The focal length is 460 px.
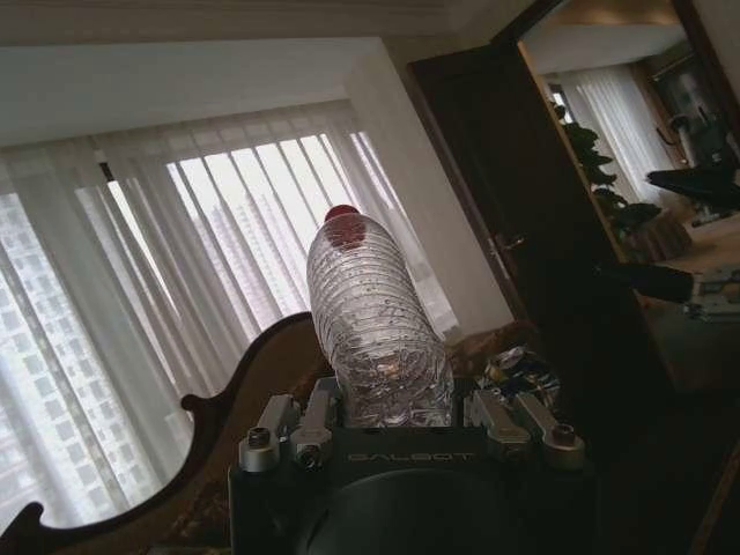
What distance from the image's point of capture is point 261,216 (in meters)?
2.715

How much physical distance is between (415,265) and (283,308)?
1026mm

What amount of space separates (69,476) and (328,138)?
94.97 inches

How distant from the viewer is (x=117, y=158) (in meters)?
2.343

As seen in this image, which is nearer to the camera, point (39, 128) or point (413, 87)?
point (39, 128)

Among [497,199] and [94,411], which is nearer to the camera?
[94,411]

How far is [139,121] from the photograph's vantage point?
2.180 m

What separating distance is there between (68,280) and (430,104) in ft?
6.218

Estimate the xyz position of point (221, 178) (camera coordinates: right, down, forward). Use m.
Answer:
(-0.868, -0.596, 2.636)

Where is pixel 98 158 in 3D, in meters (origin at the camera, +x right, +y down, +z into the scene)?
(-1.377, -0.620, 2.292)

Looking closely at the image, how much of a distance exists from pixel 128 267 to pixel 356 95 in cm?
154.8

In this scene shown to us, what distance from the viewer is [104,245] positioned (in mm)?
2190

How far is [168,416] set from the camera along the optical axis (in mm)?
2148

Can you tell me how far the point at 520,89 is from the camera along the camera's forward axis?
2.542m

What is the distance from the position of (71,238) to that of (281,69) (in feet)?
4.216

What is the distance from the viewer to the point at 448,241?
2.533 metres

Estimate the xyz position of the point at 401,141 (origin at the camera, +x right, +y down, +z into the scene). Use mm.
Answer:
(166, -770, 2509)

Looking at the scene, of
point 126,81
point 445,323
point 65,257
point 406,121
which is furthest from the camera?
point 445,323

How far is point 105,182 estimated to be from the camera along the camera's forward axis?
2.273 meters

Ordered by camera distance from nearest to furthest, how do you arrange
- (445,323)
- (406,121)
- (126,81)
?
(126,81) → (406,121) → (445,323)

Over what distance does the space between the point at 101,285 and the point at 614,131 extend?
4115mm

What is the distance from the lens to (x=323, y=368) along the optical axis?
1.708 metres

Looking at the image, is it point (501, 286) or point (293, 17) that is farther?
point (501, 286)
